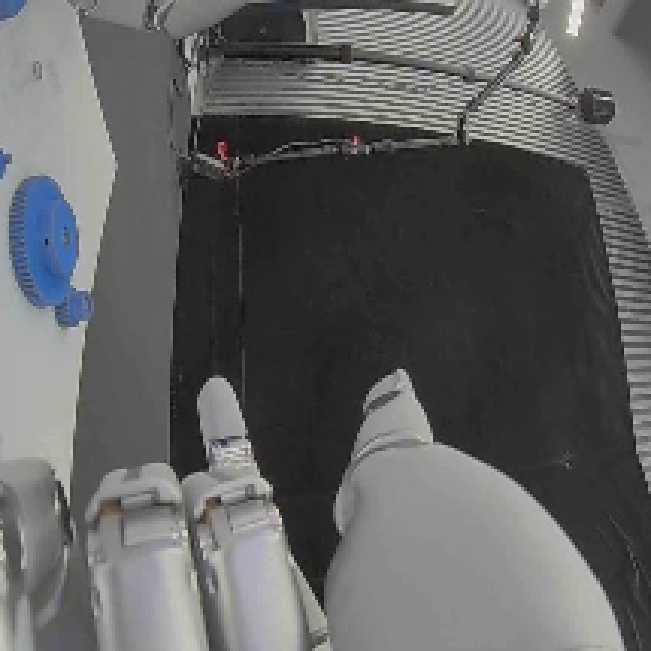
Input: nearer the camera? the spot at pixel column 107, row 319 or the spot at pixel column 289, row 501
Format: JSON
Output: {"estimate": "spot at pixel column 107, row 319"}
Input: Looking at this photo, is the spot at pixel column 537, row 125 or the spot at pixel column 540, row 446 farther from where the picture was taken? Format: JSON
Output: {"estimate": "spot at pixel column 537, row 125"}
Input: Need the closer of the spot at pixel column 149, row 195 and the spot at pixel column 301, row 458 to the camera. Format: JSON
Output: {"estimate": "spot at pixel column 149, row 195"}
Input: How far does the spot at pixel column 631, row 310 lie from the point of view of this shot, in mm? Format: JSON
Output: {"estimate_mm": 1306}
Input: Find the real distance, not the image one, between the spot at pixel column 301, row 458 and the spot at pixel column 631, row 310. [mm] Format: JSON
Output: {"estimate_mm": 1328}
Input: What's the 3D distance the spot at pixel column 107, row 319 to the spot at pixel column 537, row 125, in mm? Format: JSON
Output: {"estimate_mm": 1730}
